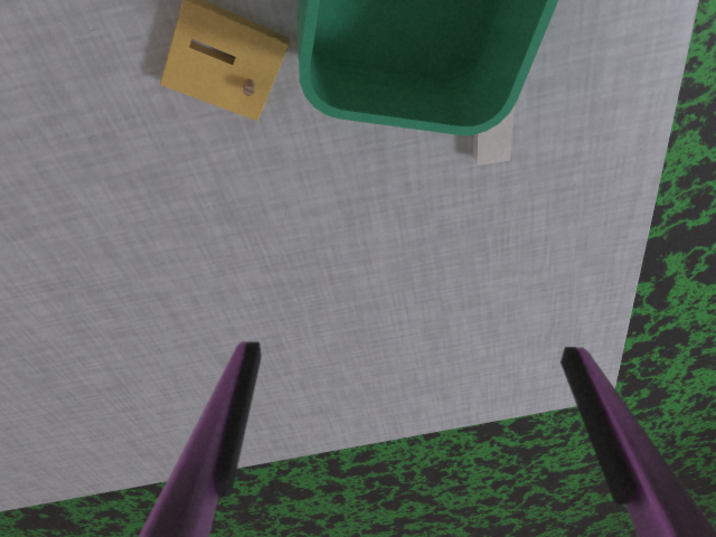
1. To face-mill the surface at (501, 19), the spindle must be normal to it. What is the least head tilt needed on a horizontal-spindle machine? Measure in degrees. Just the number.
0
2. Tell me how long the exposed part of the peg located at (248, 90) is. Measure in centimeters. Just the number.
0.9
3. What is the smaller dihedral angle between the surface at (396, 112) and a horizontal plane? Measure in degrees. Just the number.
89
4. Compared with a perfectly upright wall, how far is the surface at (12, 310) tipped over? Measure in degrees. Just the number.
90
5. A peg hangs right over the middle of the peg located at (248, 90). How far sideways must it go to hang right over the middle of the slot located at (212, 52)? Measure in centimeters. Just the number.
2.7
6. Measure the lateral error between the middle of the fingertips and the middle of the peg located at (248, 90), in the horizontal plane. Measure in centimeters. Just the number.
8.2
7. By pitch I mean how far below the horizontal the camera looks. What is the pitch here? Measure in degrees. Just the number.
46
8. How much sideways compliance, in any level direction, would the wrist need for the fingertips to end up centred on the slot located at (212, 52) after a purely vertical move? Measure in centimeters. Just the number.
8.3
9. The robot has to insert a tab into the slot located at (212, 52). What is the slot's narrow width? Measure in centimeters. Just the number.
0.5
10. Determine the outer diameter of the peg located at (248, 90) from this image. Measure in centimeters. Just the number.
0.7
